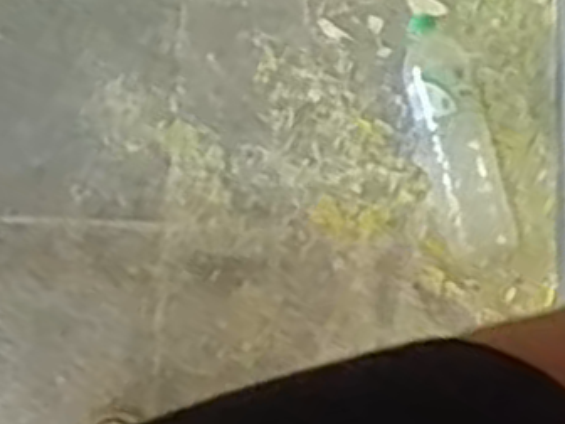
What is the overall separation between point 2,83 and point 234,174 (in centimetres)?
31.1

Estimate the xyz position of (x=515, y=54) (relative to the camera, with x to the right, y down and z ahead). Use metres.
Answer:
(0.305, -0.206, 1.620)

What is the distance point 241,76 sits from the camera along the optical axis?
1595 mm

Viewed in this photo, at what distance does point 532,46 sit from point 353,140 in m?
0.267

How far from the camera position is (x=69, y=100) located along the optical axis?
1.564m

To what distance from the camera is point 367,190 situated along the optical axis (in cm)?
156.8

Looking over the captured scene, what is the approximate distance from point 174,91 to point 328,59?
20.5 centimetres

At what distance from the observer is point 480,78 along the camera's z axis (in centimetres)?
160.3

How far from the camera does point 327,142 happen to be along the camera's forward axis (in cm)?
159.5

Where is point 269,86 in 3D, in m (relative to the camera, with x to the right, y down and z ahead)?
(-0.016, -0.161, 1.589)

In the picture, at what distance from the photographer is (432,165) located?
1543 mm

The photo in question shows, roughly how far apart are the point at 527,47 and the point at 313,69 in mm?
282

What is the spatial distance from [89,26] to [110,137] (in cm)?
15.6

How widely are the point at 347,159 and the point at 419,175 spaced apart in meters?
0.099

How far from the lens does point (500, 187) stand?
1.546 metres

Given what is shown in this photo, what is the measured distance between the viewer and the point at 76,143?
5.145 ft

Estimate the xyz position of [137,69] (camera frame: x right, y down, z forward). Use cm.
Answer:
(-18.8, -18.4, 160.0)

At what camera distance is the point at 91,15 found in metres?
1.630
